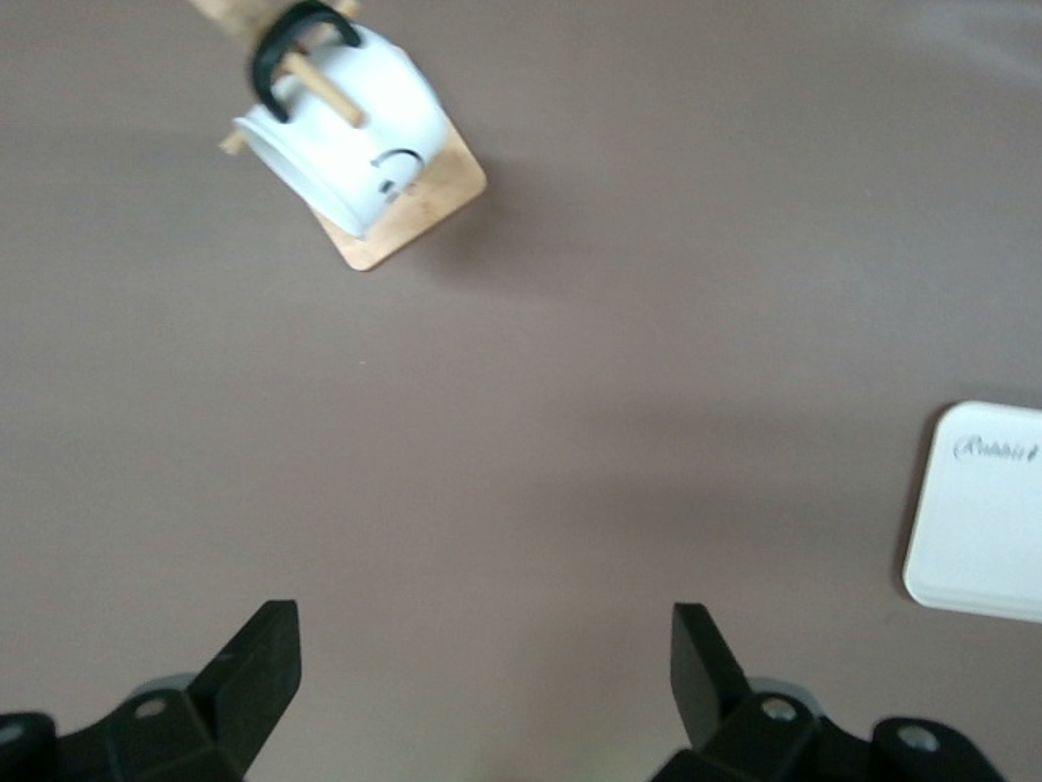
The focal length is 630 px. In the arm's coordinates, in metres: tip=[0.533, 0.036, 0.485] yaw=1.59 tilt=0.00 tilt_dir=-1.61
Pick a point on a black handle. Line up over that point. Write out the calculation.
Black handle: pixel (266, 49)
Where the gripper would land: (519, 416)
Error right in the image ≈ -0.113 m
Error up in the image ≈ 0.221 m
Image right, in the arm's axes = (cos(yaw), sin(yaw)) = (cos(1.59), sin(1.59)) = (-0.019, 1.000)
Image up, in the arm's axes = (-sin(yaw), cos(yaw)) = (-1.000, -0.019)
Move = error right * image right + error up * image up = -0.113 * (-0.019, 1.000) + 0.221 * (-1.000, -0.019) = (-0.219, -0.117) m
Goal = tip + move = (0.533, 0.036) + (-0.219, -0.117) = (0.314, -0.081) m
Length of the move = sqrt((-0.219)^2 + (-0.117)^2) = 0.248 m
Lined up before moving (within 0.02 m)? 0.248 >= 0.02, so no
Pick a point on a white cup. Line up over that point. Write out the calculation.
White cup: pixel (345, 170)
Where the gripper would land: (519, 416)
Error right in the image ≈ -0.086 m
Error up in the image ≈ 0.172 m
Image right, in the arm's axes = (cos(yaw), sin(yaw)) = (cos(1.59), sin(1.59)) = (-0.019, 1.000)
Image up, in the arm's axes = (-sin(yaw), cos(yaw)) = (-1.000, -0.019)
Move = error right * image right + error up * image up = -0.086 * (-0.019, 1.000) + 0.172 * (-1.000, -0.019) = (-0.170, -0.089) m
Goal = tip + move = (0.533, 0.036) + (-0.170, -0.089) = (0.363, -0.053) m
Length of the move = sqrt((-0.170)^2 + (-0.089)^2) = 0.192 m
Lined up before moving (within 0.02 m)? 0.192 >= 0.02, so no
